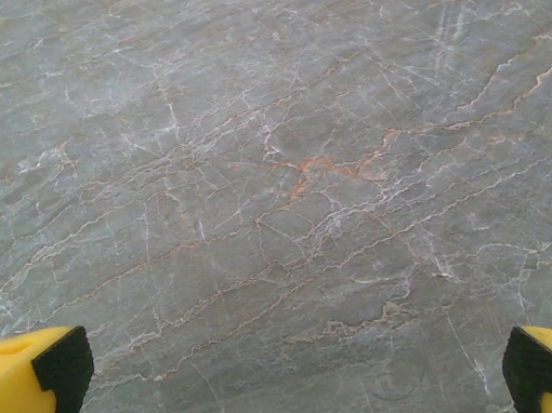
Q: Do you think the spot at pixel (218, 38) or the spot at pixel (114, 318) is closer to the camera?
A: The spot at pixel (114, 318).
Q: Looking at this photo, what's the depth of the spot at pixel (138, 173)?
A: Approx. 8.7 in.
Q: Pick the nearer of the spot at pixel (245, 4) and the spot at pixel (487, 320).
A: The spot at pixel (487, 320).
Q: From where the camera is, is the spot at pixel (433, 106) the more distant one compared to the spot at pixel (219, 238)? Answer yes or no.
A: Yes.
